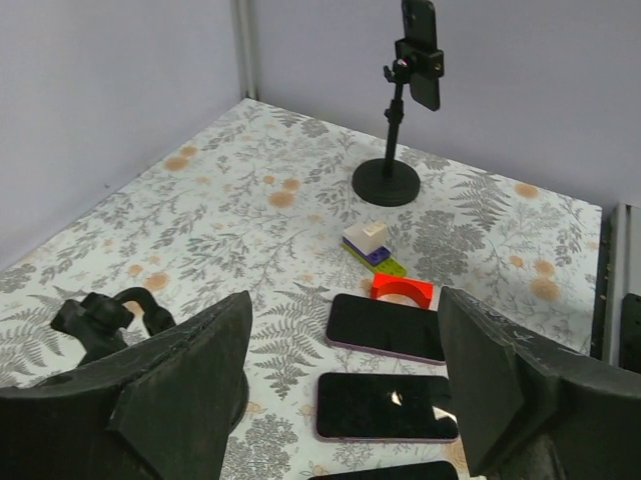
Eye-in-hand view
1. Check which of the surface at 244,59 and the surface at 414,434 is farther from the camera.
The surface at 244,59.
2. Does the surface at 473,121 appear closer to the camera than the surface at 231,405 in this picture?
No.
3. So how far away from us is the surface at 462,344 in this picture?
Roughly 114 millimetres.
4. The surface at 394,321: less than 220 millimetres from camera?
No.
